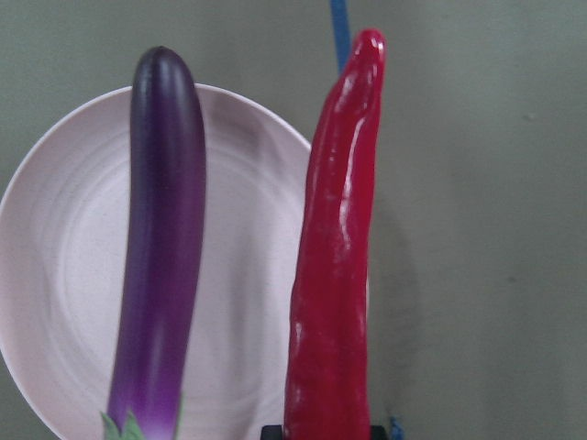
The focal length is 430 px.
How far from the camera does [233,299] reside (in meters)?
0.262

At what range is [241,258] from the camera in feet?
0.862

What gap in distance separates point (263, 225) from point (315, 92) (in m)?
0.089

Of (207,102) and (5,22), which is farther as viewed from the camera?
(5,22)

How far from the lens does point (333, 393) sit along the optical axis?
153mm

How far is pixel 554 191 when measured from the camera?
240 mm

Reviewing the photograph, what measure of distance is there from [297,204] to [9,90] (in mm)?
222

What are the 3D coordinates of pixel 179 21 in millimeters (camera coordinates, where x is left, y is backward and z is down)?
(75, -281, -132)

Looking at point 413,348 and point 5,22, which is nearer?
point 413,348

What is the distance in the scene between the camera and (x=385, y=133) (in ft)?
0.841

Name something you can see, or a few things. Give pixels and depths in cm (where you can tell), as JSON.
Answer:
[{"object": "eggplant", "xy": [160, 247]}, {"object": "chili", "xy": [336, 274], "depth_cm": 16.6}]

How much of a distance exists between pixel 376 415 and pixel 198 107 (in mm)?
209

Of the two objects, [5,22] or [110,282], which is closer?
[110,282]

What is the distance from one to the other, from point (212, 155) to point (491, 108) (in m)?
0.169

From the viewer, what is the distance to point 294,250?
257 millimetres

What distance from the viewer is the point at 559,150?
24.1 centimetres

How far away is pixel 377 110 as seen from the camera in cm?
19.4

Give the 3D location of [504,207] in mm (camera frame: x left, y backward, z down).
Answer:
(-121, -244, -9)
